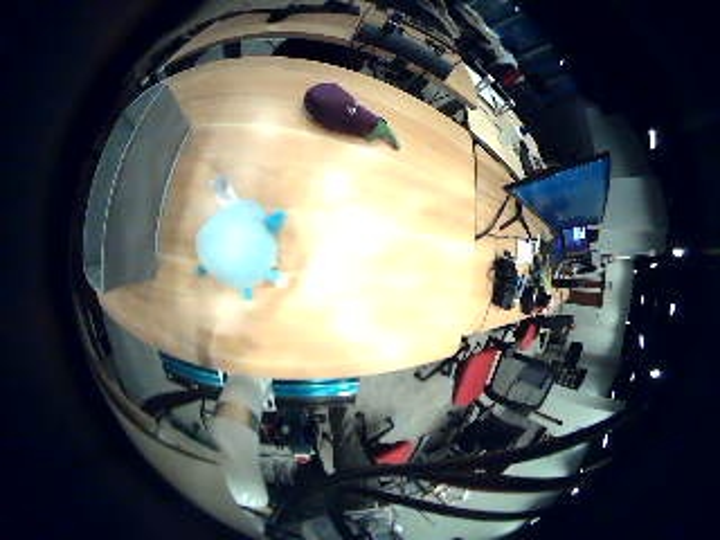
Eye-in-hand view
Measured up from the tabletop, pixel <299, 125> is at 0 cm.
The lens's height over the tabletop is 30 cm.
